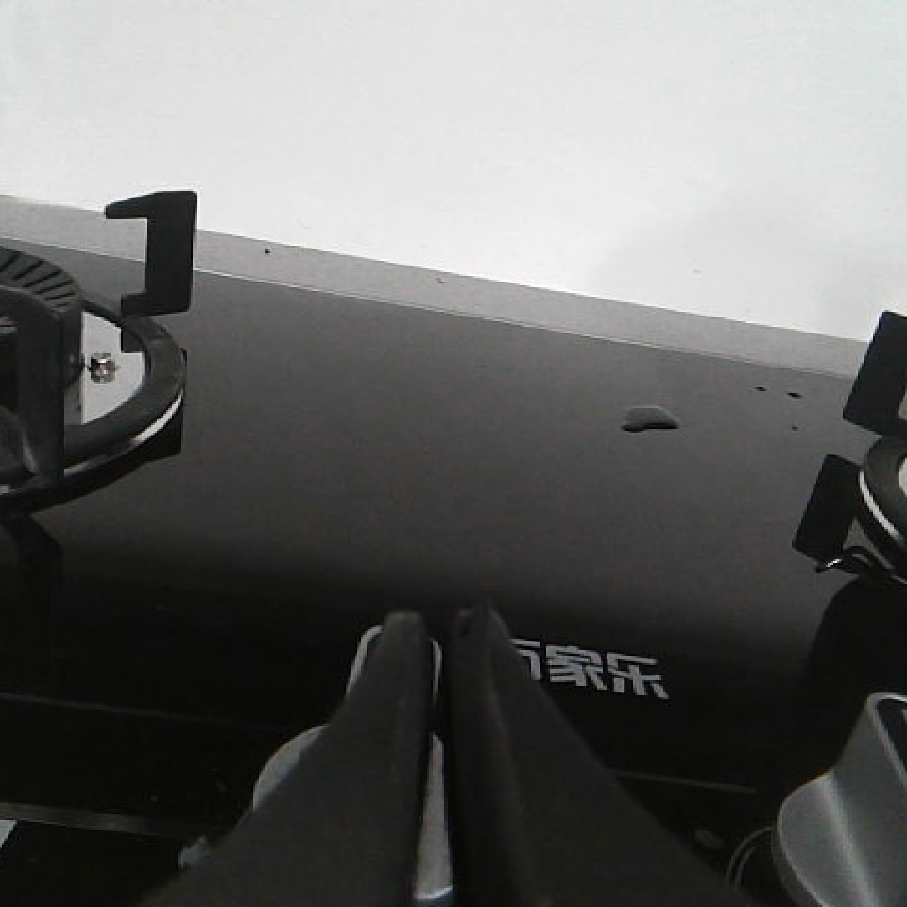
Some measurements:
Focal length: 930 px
> How far is the silver knob beyond where the jaws currently end, along the gripper axis?
3.2 cm.
> State whether the silver knob appears left or right of the gripper.
Right.
> Based on the hand-eye camera, up or down to aim at the silver knob?
Down.
